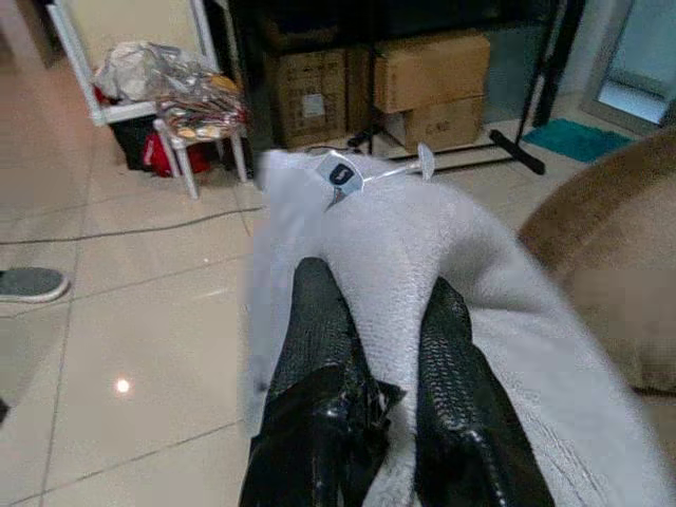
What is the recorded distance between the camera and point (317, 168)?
14.2 cm

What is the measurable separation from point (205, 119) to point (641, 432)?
5.210 feet

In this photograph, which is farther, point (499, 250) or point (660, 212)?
point (660, 212)

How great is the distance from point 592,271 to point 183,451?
869mm

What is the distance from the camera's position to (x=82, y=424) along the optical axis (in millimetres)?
987

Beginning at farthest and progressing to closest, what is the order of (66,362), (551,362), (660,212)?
(66,362) → (660,212) → (551,362)

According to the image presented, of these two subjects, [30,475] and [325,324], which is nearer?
[325,324]

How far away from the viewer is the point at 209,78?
59.15 inches

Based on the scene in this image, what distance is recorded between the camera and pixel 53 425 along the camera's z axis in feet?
3.240

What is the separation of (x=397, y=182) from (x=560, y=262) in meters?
0.464

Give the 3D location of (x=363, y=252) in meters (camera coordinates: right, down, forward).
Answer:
(0.004, 0.000, 0.075)

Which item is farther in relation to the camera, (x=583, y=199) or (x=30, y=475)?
(x=30, y=475)

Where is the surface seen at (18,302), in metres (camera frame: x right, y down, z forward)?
(-0.955, 0.153, 1.278)

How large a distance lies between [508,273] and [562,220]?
0.451m

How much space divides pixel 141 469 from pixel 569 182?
3.177ft

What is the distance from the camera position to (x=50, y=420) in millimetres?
997

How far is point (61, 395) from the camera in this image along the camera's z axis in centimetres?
104.6

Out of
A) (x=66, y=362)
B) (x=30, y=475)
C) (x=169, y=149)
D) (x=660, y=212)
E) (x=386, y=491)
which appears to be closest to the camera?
(x=386, y=491)

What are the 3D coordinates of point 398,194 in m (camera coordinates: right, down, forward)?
(0.013, -0.012, 0.092)

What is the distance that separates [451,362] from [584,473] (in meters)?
0.053

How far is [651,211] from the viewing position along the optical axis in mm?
469

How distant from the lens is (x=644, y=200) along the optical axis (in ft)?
1.545

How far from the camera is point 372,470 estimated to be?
0.190 feet
